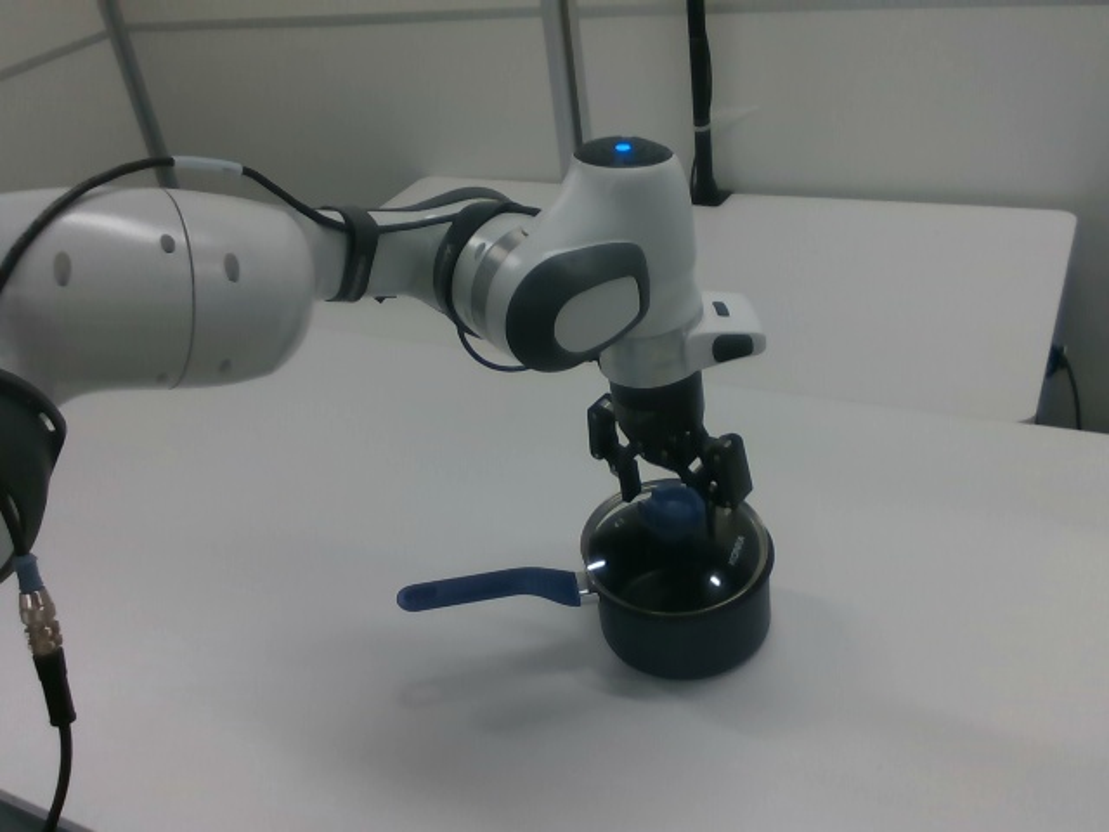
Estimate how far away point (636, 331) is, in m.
0.77
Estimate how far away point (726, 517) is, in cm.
88.5
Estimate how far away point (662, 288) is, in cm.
75.1
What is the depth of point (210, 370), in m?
0.57
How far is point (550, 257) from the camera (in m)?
0.69
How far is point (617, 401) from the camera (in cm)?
83.5
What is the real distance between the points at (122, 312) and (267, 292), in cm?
7.6
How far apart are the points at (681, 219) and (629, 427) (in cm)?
18.3
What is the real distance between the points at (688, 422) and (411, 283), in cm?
24.3
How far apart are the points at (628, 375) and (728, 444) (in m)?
0.10
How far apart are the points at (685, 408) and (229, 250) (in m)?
0.39
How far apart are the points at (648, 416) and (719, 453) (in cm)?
6.3
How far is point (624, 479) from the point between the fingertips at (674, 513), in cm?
5.4
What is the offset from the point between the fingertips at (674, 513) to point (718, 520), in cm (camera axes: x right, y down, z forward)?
3.1, 0.2, -4.4
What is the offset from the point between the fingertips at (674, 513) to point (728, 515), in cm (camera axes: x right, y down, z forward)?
4.0, -0.3, -4.5
